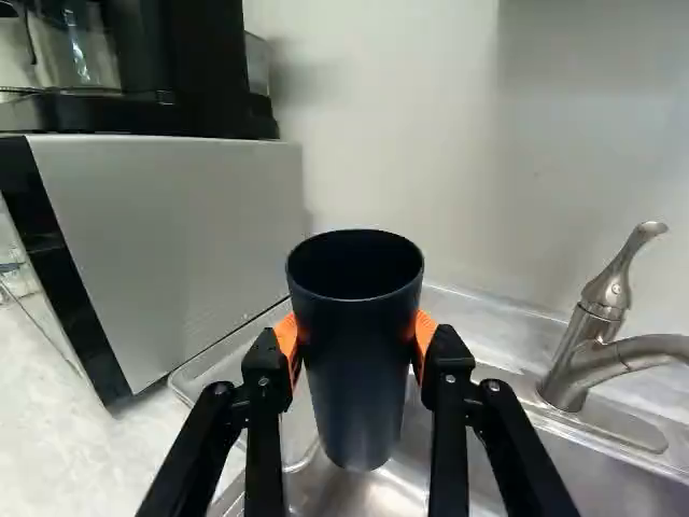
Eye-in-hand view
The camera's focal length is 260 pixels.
(1) What's the spatial distance between point column 293, row 484 and point column 371, row 86? I need it in centimeters. Return JSON.
Solution: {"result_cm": 57.9}
(2) Range to point column 255, row 69? I need it in centimeters. Return JSON.
Solution: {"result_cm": 40.5}
(3) What's the depth to point column 492, row 375? I need it in centimeters. Return JSON.
Solution: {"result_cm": 40.4}
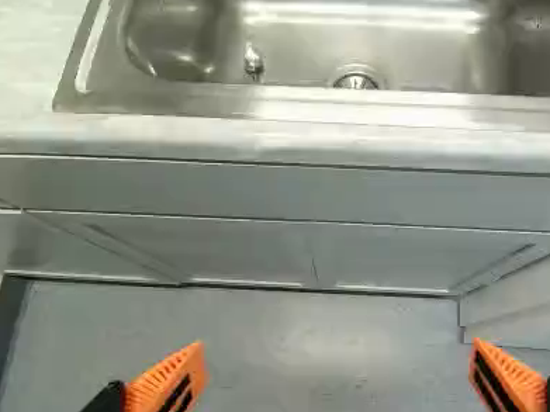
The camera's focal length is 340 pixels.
(4) What's the spatial distance between point column 11, row 71 and point column 291, row 62? I need it in centimeters. Return JSON.
Solution: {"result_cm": 40.4}
(5) Range to point column 155, row 378? I need it in centimeters. Return JSON.
Solution: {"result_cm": 14.2}
(6) What's the depth to point column 284, row 376? I need it in centimeters. Return JSON.
Solution: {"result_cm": 101.7}
